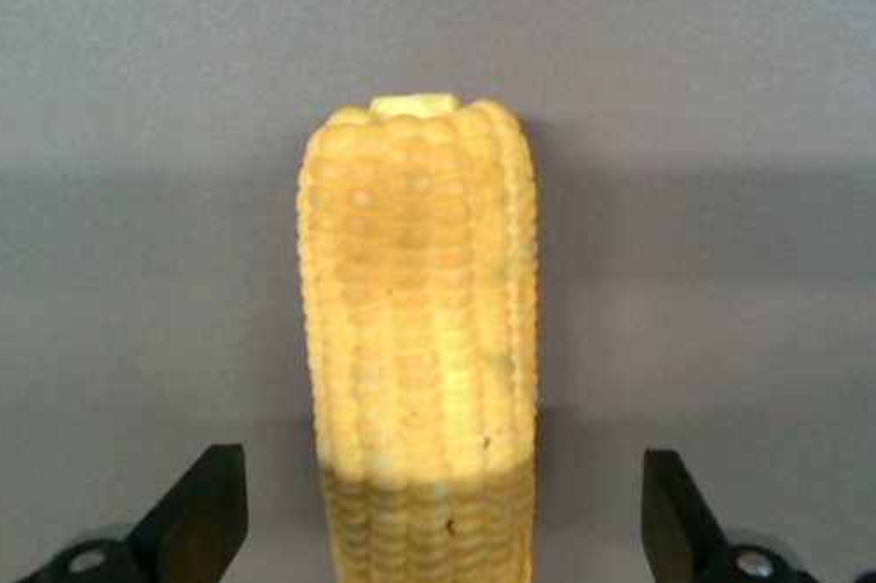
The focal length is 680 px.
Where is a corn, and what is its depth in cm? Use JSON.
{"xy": [417, 194], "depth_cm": 12.5}
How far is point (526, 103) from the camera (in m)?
0.166
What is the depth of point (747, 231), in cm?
17.0
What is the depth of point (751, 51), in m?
0.163
